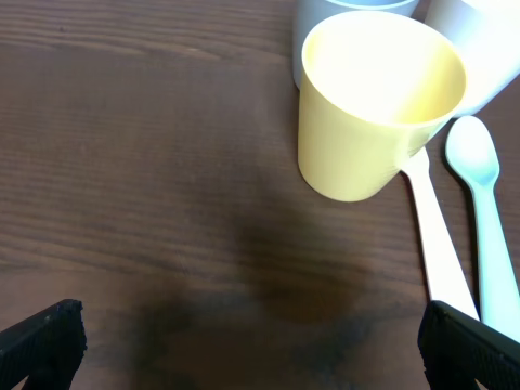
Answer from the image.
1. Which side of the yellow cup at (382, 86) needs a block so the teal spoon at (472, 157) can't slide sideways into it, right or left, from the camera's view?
Right
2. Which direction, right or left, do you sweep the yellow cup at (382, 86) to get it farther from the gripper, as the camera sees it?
Right
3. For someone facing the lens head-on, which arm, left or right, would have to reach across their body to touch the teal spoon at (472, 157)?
Right
